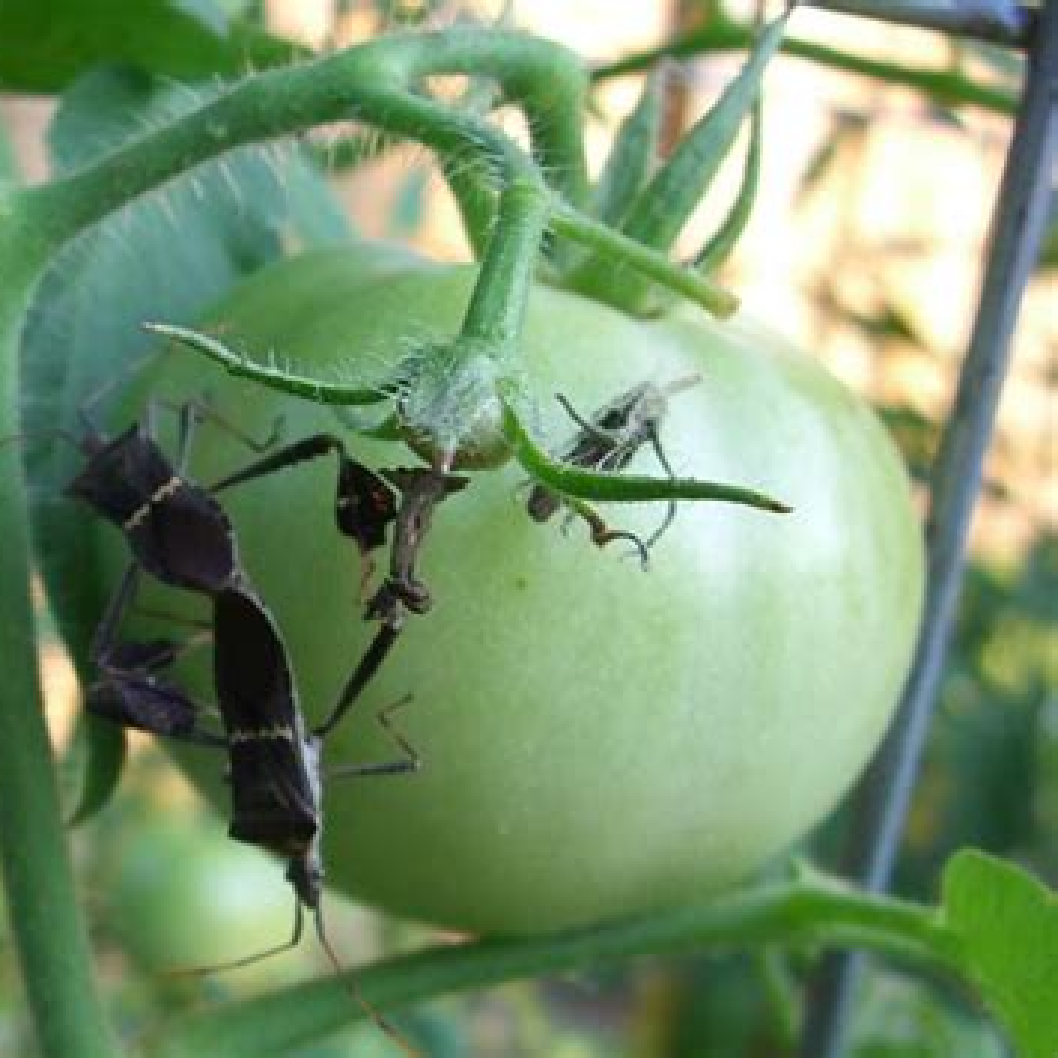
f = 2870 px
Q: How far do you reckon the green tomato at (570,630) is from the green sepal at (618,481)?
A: 0.029 metres
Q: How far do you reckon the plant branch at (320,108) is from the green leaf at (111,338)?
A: 0.043 metres
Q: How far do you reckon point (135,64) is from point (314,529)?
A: 0.057 metres
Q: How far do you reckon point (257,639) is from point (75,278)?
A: 0.047 metres
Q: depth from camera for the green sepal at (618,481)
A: 0.148 metres
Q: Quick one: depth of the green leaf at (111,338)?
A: 0.213 metres
